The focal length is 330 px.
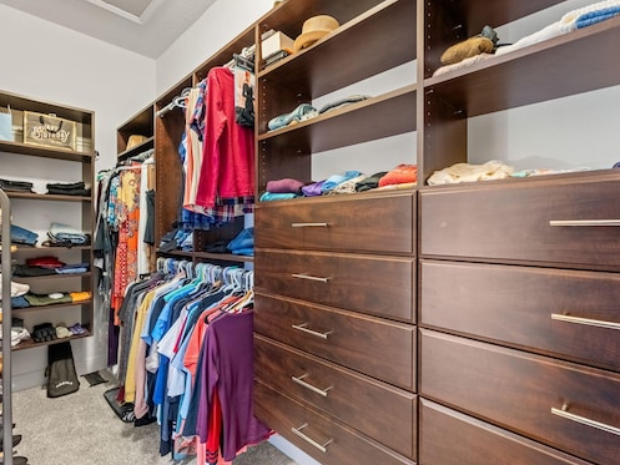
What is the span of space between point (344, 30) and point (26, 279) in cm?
289

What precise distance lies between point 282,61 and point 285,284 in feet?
3.02

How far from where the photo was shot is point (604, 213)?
2.18 ft

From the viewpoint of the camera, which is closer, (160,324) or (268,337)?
(268,337)

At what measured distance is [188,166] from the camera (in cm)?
175

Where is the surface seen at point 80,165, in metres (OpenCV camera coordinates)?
(-2.12, -0.62, 2.98)

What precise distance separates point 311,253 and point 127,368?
1.46m

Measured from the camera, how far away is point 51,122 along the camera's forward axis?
2.63m

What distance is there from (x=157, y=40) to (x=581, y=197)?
11.3ft

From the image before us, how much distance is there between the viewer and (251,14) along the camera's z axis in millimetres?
2155

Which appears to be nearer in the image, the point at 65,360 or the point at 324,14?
the point at 324,14

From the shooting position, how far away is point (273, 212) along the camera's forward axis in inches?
54.2

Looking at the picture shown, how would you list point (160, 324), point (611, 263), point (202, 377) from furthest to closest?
1. point (160, 324)
2. point (202, 377)
3. point (611, 263)

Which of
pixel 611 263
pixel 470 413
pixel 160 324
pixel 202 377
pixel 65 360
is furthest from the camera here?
pixel 65 360

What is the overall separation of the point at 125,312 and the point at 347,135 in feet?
5.65

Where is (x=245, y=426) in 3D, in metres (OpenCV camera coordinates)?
(-0.30, 0.89, 1.49)

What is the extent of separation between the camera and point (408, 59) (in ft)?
4.41

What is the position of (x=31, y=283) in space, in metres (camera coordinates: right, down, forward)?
(-2.32, 0.43, 2.67)

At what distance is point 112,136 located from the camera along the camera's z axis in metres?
3.12

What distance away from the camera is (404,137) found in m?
1.39

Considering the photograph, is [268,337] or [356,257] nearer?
[356,257]

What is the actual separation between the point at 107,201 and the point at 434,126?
2.68m

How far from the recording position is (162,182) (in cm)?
235
